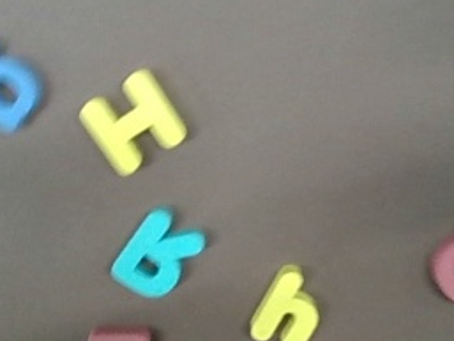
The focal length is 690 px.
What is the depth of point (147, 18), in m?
0.260
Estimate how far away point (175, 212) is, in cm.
27.9
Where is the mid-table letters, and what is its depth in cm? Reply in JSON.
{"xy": [147, 253], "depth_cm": 27.5}
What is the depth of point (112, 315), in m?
0.290
